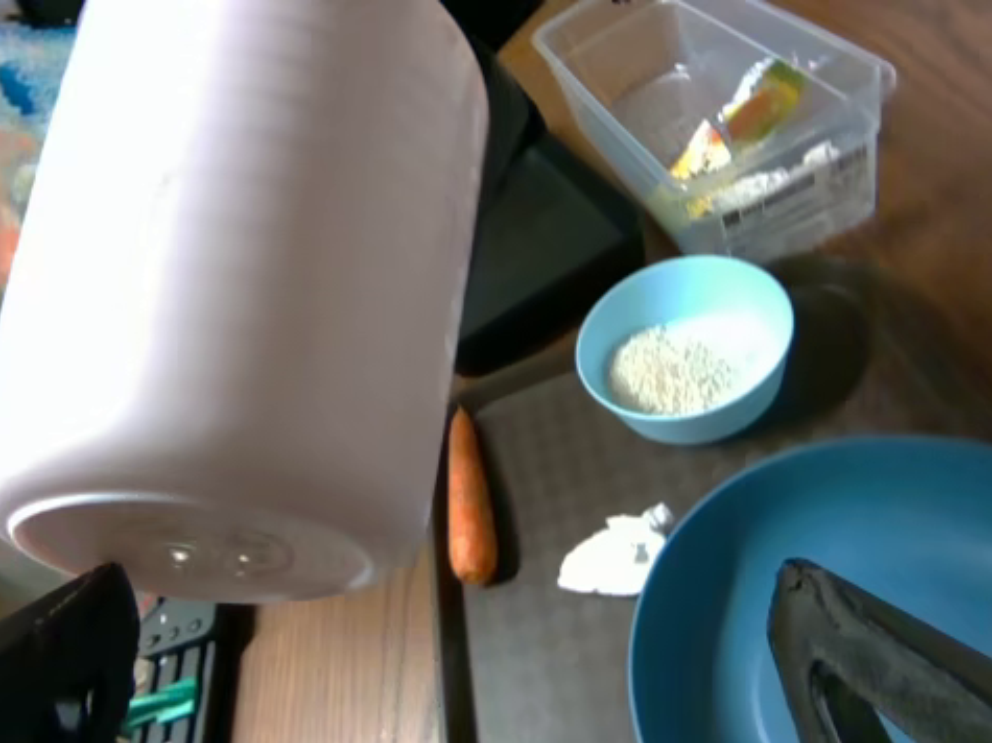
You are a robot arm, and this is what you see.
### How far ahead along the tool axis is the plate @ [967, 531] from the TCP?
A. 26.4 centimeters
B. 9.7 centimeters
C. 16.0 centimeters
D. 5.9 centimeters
C.

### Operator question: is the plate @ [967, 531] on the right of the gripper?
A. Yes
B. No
A.

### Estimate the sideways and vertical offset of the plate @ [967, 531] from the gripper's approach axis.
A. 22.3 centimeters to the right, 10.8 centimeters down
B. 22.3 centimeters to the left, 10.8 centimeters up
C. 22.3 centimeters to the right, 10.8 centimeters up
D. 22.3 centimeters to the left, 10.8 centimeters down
A.

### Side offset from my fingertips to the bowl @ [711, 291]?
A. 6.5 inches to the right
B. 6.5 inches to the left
A.

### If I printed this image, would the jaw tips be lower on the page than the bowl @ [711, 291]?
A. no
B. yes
B.

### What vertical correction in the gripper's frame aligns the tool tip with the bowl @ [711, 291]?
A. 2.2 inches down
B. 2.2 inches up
A.

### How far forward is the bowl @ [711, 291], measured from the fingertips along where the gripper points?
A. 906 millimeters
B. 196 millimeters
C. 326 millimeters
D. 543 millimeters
C.

